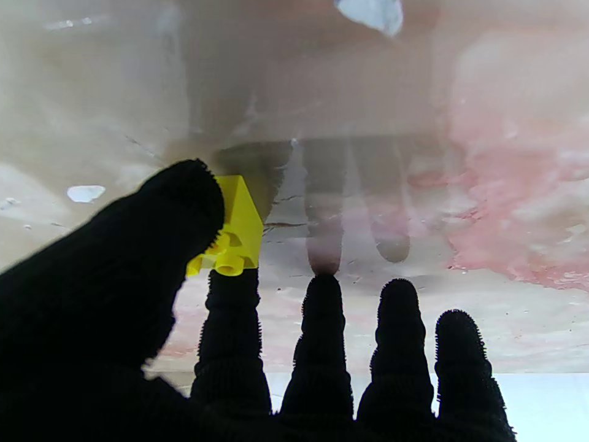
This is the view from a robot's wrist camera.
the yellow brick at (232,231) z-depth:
11 cm
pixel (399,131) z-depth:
10 cm
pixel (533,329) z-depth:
25 cm
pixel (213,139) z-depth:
10 cm
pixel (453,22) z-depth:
7 cm
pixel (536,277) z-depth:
17 cm
